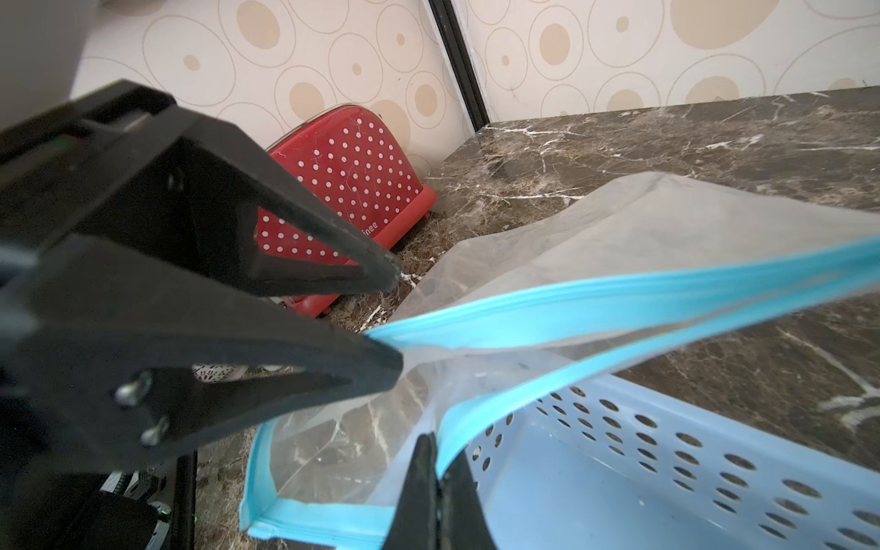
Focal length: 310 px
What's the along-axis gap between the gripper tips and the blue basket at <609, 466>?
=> I'd say 5.3 cm.
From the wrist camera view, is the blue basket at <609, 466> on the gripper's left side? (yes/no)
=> No
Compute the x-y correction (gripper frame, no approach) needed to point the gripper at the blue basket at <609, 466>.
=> Move 10.0 cm right and 8.8 cm down.
